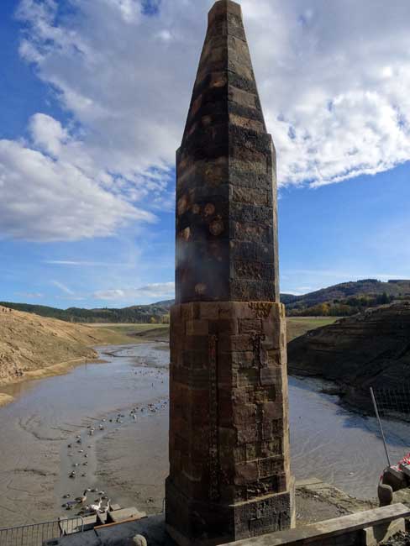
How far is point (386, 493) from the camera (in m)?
6.504
